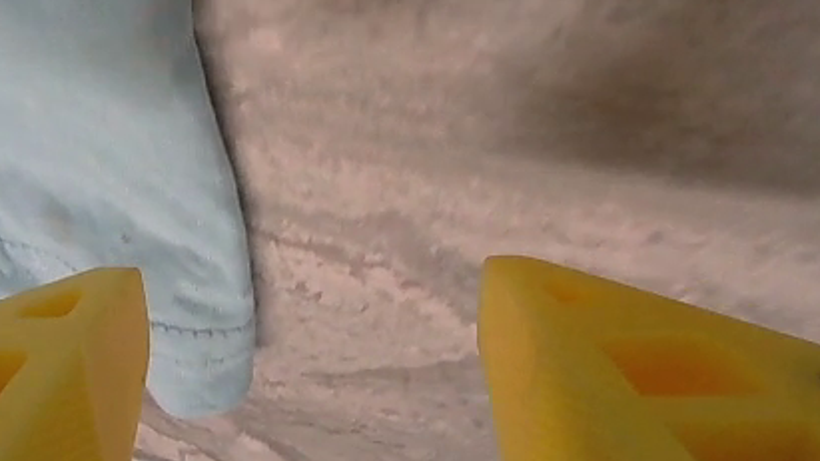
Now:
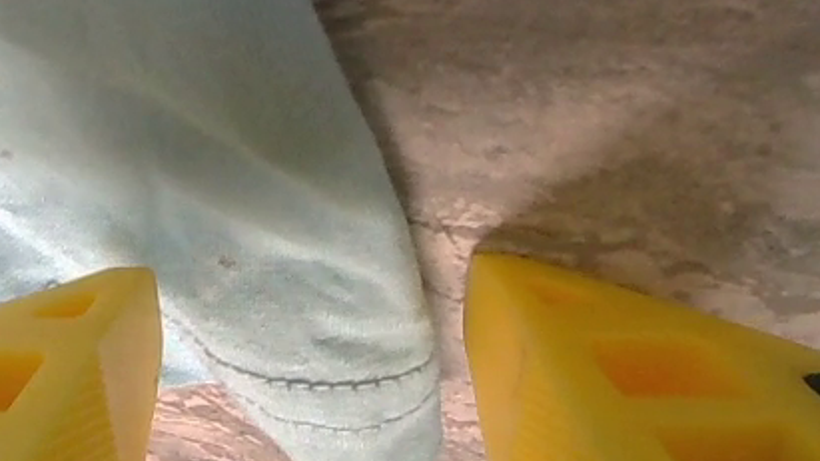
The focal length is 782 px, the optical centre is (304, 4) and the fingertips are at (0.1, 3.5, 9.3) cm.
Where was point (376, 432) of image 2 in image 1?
[204, 367]
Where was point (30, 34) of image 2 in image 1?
[34, 72]
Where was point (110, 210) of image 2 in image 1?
[52, 191]
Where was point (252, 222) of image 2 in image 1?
[147, 213]
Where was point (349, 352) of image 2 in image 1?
[195, 310]
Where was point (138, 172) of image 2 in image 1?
[78, 169]
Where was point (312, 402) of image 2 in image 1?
[165, 339]
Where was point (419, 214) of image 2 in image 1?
[259, 226]
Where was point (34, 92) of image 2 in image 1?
[22, 107]
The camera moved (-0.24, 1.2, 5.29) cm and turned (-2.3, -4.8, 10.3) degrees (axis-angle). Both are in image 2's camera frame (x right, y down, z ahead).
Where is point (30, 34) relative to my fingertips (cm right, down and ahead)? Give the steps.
In image 1: (34, 72)
Lens distortion: small
Corrected for the turn = (34, 72) rotated by (2.3, 4.8, -10.3) degrees = (119, 79)
Disparity in x = 119 - 30 = 89 px
Pixels from centre = 119 - 304 = -185 px
Depth = (focal length · move right - pixels from centre · move ahead) / disparity = (782 · (-0.24) - (-185) · 5.29) / 89 = (-187.68 - (-978.65)) / 89 = 790.97 / 89 = 8.9 cm
Right of the camera = (x - centre x) · depth / focal length = (30 - 304) · 8.9 / 782 = -3.1 cm
Down from the camera = (y - centre y) · depth / focal length = (34 - 4) · 8.9 / 782 = 0.3 cm
From the fingertips = (right, down, depth) - fingertips = (-3.1, 0.3, 8.9) - (0.1, 3.5, 9.3) = (-3.2, -3.2, -0.4) cm
Between the fingers? no
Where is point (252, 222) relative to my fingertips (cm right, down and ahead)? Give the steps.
In image 1: (147, 213)
Lens distortion: too large to triangulate
Depth ≈ 9.3 cm
Right of the camera = (x - centre x) · depth / focal length = (252 - 304) · 9.3 / 782 = -0.6 cm
Down from the camera = (y - centre y) · depth / focal length = (222 - 4) · 9.3 / 782 = 2.6 cm
From the fingertips = (right, down, depth) - fingertips = (-0.6, 2.6, 9.3) - (0.1, 3.5, 9.3) = (-0.7, -0.9, 0.0) cm
Between the fingers? yes
